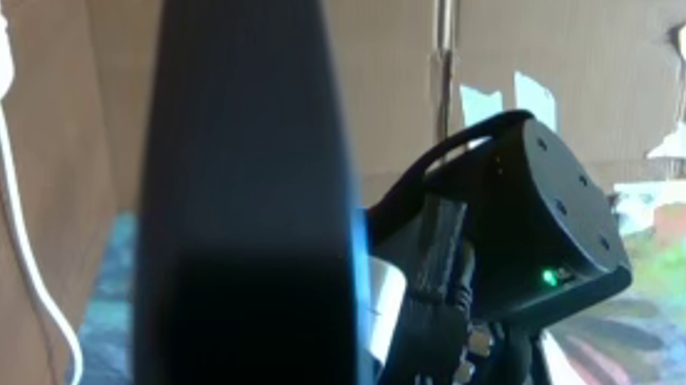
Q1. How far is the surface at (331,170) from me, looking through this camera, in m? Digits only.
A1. 0.064

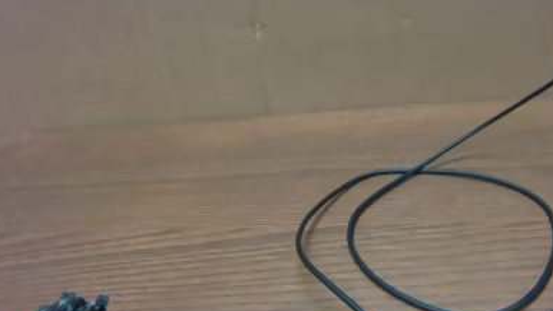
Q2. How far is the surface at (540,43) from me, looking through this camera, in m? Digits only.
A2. 0.533

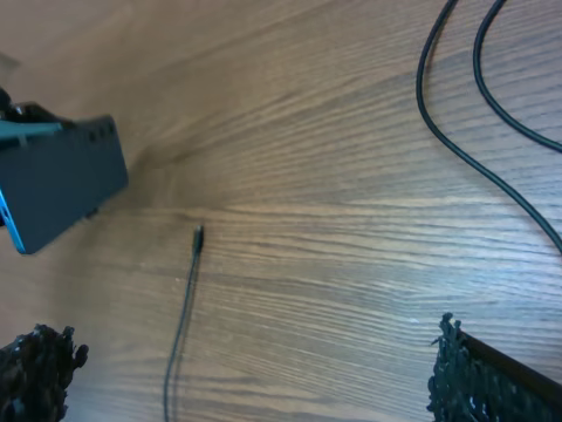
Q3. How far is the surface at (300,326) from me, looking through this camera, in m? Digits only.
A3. 0.335

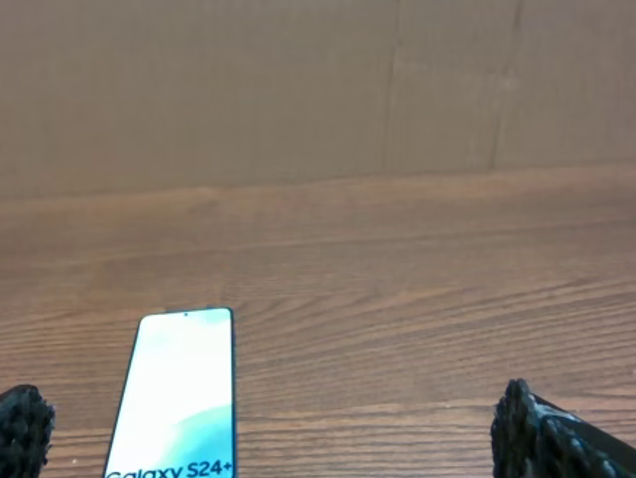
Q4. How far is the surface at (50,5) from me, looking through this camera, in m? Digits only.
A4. 0.498

